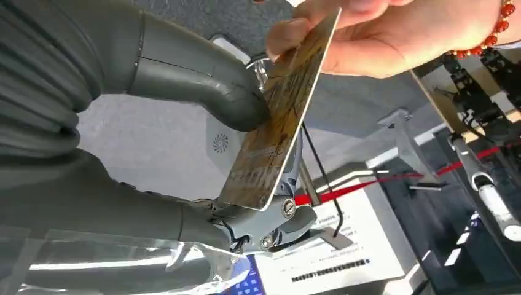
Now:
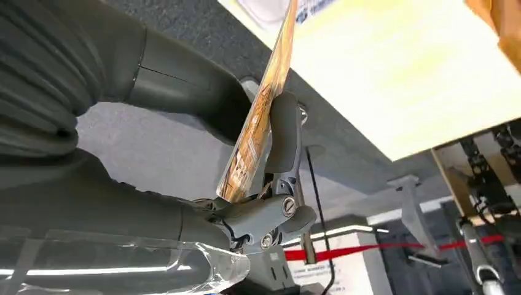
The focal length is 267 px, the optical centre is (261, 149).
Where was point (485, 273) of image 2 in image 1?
[480, 179]
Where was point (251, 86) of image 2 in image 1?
[225, 45]
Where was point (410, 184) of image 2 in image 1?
[401, 119]
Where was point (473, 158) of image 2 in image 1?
[455, 74]
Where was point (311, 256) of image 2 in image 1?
[315, 199]
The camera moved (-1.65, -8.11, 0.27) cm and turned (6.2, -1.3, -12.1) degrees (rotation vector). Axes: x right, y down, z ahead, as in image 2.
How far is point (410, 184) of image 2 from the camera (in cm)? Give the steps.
In image 1: (401, 119)
Lens distortion: small
Corrected for the turn = (401, 119) rotated by (-6.2, 1.3, 12.1) degrees = (409, 179)
Parallax in y = 179 − 184 = -5 px, too small to triangulate
Depth by eye ≈ 337.7 cm
